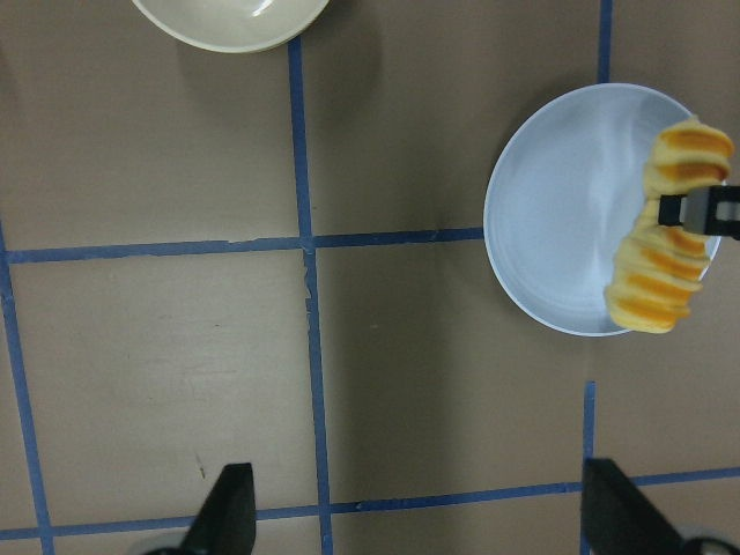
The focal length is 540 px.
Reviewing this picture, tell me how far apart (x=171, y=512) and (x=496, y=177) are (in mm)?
394

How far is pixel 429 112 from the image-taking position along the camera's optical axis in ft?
1.39

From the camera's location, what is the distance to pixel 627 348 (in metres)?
0.47

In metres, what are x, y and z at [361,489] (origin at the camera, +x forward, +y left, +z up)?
(0.477, 0.010, -0.187)

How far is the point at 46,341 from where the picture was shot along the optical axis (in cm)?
43.3

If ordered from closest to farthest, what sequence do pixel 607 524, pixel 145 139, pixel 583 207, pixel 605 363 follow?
pixel 607 524 → pixel 145 139 → pixel 583 207 → pixel 605 363

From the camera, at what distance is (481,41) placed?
418 mm

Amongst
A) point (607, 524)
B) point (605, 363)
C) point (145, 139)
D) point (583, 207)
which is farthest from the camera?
point (605, 363)

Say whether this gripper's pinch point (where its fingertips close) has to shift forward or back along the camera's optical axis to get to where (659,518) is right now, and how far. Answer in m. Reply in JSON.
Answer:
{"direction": "back", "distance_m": 0.046}

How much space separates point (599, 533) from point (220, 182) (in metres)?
0.36

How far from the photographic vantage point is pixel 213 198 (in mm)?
423

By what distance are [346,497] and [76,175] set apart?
34.8 cm

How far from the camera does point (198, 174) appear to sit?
419 mm

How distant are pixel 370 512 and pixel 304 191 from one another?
0.952 ft

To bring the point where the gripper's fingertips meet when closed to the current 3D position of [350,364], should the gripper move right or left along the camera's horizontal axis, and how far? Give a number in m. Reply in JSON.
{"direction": "left", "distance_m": 0.031}

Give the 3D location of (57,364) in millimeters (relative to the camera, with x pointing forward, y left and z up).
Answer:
(436, 257, -69)

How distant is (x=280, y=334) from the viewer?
447 mm

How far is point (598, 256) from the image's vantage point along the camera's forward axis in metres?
0.45

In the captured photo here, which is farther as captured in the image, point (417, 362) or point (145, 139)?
point (417, 362)

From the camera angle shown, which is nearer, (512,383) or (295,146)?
(295,146)

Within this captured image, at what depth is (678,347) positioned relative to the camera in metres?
0.48

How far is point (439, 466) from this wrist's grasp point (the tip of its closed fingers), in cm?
34.1

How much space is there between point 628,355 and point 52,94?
0.52 meters

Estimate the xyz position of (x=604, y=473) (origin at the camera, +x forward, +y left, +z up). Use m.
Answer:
(0.134, -0.058, -0.049)

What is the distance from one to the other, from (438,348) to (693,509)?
0.982 ft

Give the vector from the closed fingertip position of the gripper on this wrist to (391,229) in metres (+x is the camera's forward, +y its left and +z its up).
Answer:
(0.278, -0.003, 0.099)
